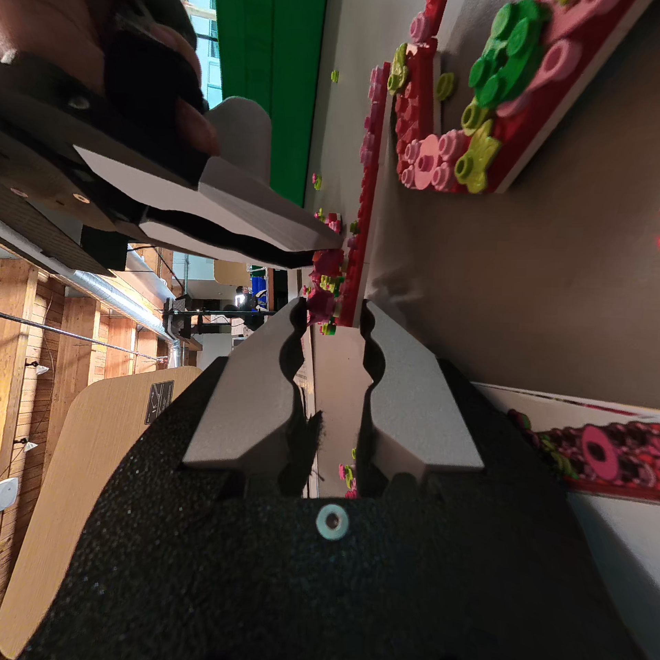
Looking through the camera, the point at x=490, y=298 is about 3.3in away.
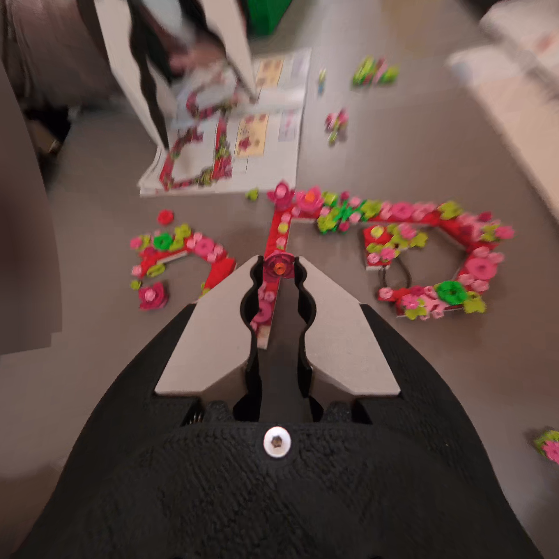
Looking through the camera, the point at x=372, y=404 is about 2.4in away.
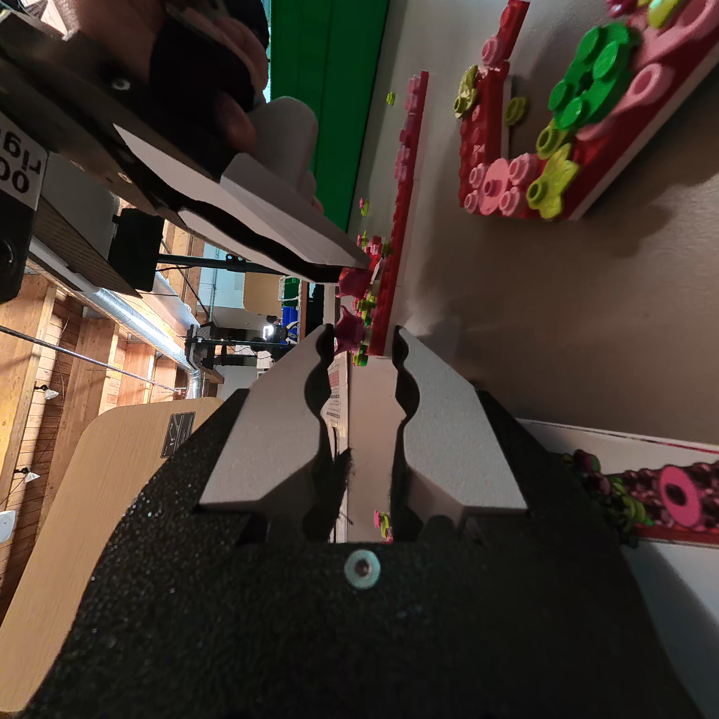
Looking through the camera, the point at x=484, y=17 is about 5.1in away.
